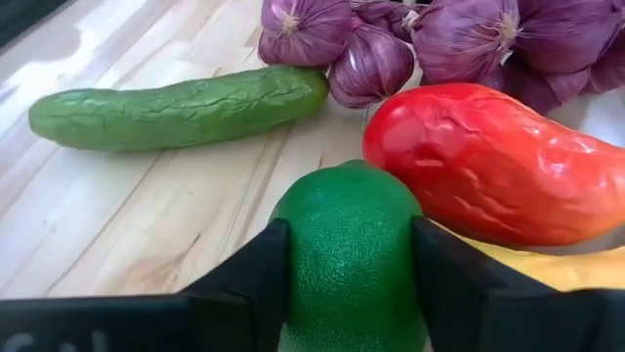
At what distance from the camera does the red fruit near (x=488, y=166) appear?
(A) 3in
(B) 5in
(B)
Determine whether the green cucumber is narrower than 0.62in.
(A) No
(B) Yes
(A)
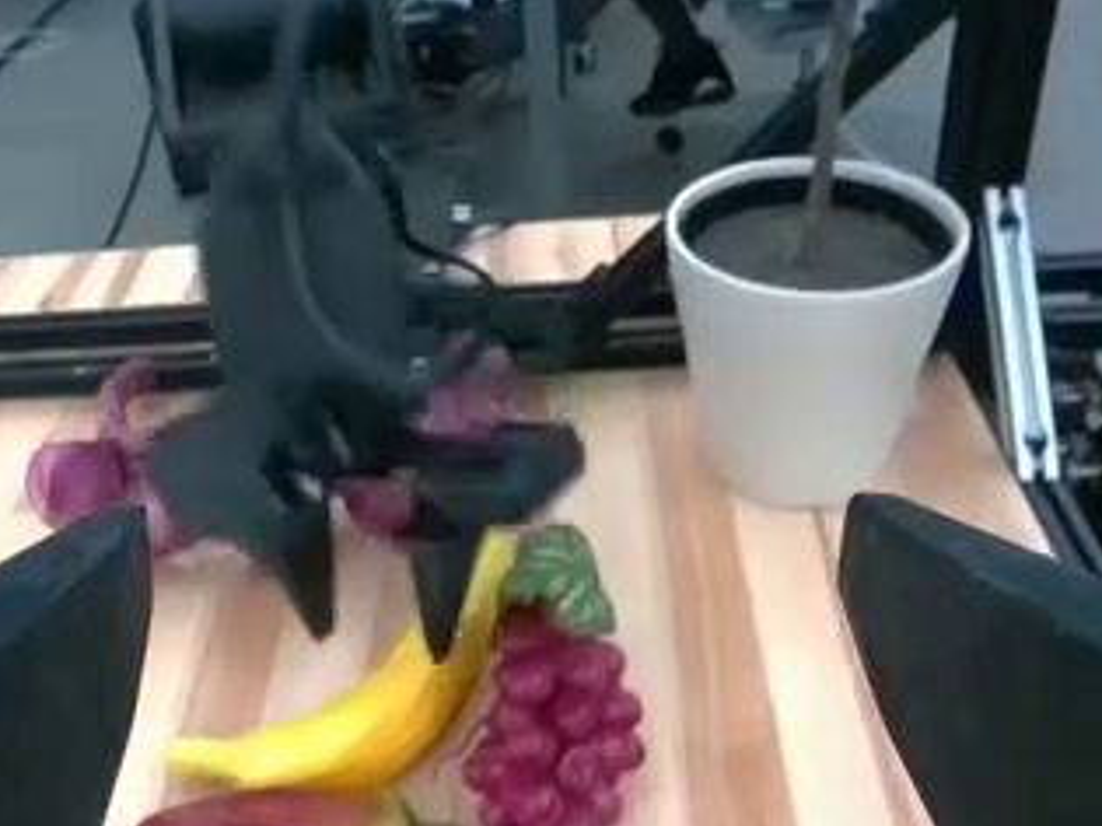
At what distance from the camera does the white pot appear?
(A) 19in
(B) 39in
(A)
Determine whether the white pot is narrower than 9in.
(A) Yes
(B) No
(A)
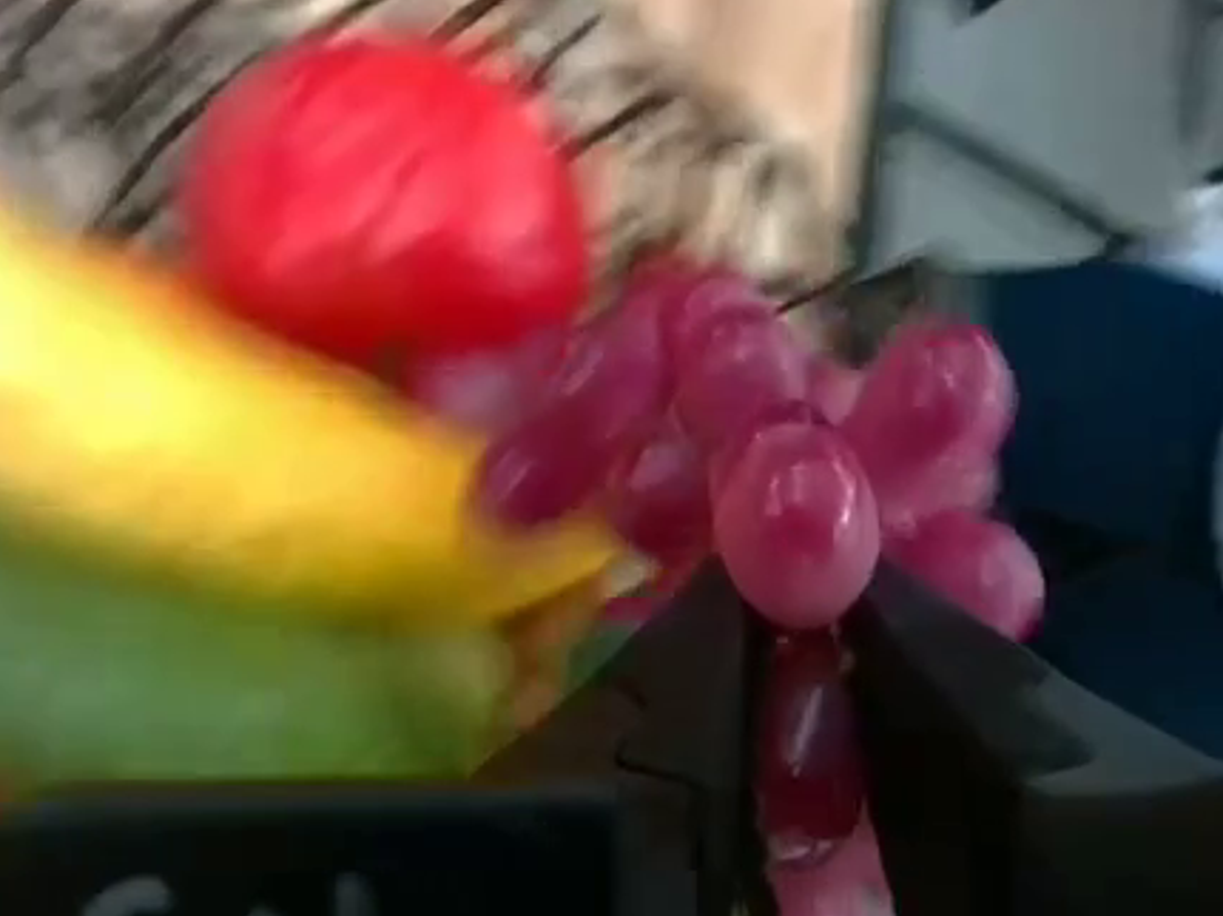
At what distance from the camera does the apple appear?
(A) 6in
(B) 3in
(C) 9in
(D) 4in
(A)
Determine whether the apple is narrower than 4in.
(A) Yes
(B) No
(A)
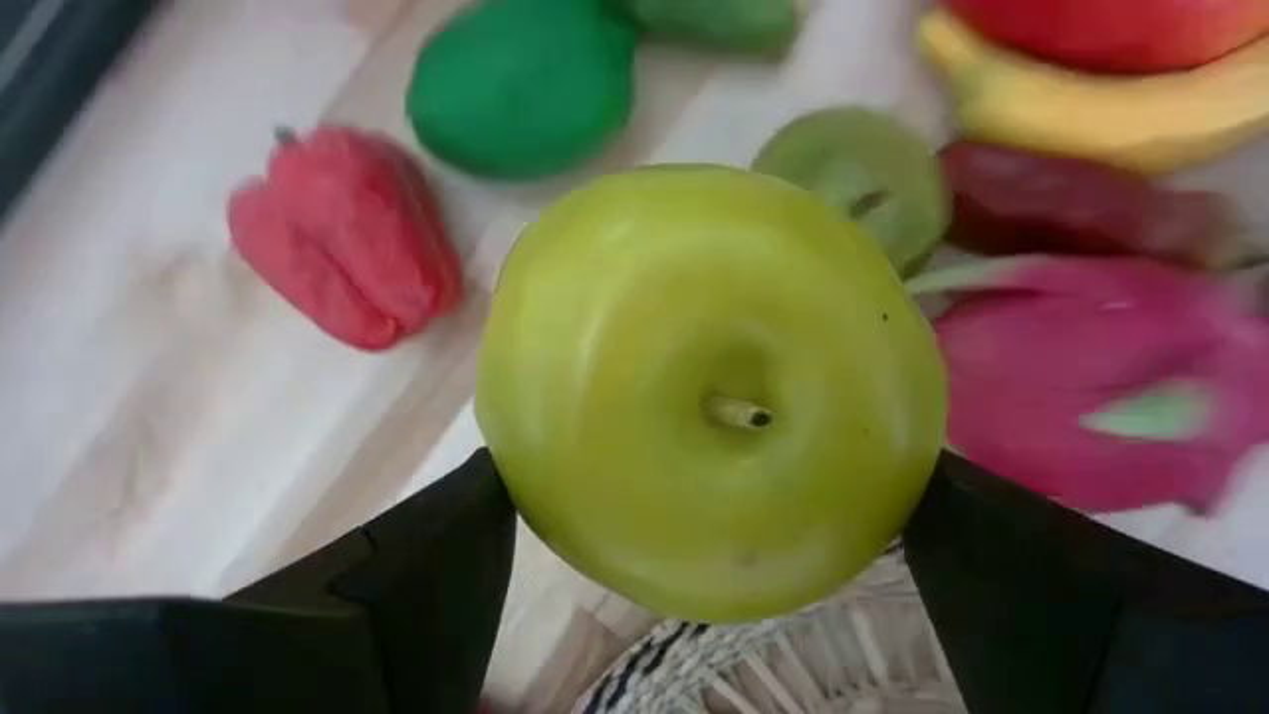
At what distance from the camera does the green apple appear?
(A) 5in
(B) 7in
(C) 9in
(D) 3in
(D)
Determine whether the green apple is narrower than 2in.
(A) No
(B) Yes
(A)
